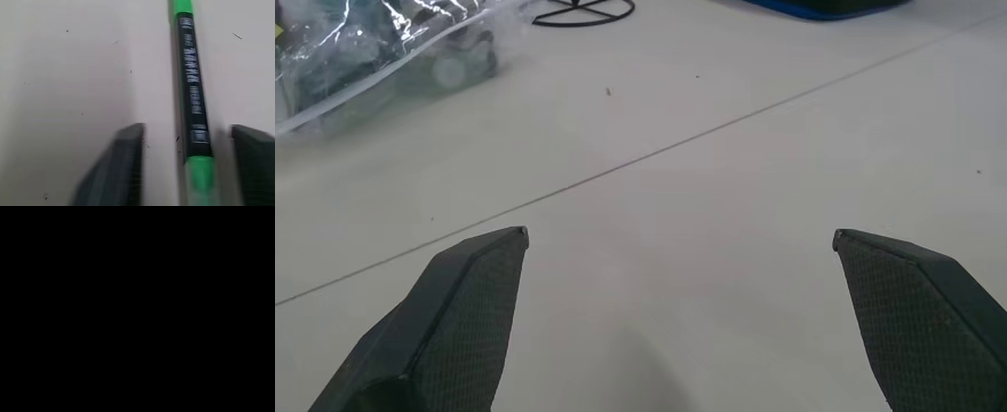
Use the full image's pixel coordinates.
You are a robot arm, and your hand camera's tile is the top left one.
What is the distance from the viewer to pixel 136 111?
0.11 meters

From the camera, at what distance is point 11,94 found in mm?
116

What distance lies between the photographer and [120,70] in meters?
0.12

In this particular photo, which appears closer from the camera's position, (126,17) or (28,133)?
(28,133)

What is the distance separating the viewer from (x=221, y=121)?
0.367 feet

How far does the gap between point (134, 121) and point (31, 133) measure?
4.2 cm

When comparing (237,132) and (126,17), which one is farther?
(126,17)

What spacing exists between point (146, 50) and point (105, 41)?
22 mm

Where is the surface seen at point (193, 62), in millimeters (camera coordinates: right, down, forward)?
(25, -18, 115)

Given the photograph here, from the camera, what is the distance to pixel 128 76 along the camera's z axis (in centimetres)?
12.4

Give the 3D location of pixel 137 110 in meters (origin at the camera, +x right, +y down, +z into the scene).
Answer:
(0.000, 0.004, 0.114)

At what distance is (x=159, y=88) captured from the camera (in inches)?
4.77

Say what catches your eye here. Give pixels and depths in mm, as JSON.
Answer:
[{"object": "marker", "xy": [193, 91], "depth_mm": 106}]

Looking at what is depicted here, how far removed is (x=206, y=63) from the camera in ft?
0.42

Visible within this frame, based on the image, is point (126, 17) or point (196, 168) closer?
point (196, 168)

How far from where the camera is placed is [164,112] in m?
0.11

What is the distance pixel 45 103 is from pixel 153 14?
7.8 centimetres

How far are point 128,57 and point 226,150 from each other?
6.4cm
